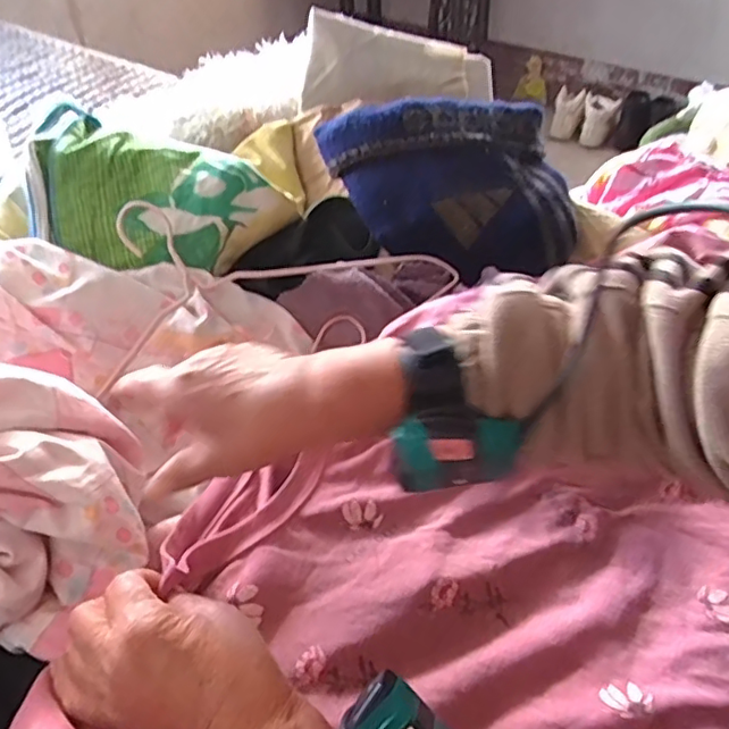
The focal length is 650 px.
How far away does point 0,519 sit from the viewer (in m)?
0.409

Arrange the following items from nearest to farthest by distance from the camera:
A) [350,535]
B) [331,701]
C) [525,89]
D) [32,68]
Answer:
[331,701]
[350,535]
[32,68]
[525,89]

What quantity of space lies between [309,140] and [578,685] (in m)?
0.564

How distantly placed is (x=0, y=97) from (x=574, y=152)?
1.687 m

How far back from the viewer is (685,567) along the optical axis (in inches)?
18.63

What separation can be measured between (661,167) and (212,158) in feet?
1.552

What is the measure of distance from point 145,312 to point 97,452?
6.47 inches

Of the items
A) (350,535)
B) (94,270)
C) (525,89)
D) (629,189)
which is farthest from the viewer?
(525,89)

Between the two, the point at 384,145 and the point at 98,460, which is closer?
the point at 98,460

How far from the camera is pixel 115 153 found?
61.5cm

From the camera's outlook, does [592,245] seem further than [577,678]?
Yes

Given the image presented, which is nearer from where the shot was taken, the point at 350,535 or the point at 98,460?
the point at 98,460

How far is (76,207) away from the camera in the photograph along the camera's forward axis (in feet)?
1.945

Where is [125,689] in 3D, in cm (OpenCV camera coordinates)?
(-12.2, 16.5, 33.0)

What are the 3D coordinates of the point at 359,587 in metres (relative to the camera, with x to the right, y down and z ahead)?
(-0.004, 0.153, 0.445)

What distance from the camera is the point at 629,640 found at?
17.08 inches

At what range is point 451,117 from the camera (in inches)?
25.50

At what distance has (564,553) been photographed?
473 mm

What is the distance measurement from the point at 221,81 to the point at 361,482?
53.3 cm

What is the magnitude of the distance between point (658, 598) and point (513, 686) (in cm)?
12.4

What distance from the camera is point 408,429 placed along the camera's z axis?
36.1 cm

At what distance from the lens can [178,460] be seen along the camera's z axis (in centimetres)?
39.9

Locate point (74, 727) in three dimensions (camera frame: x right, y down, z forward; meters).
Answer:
(-0.154, 0.193, 0.345)
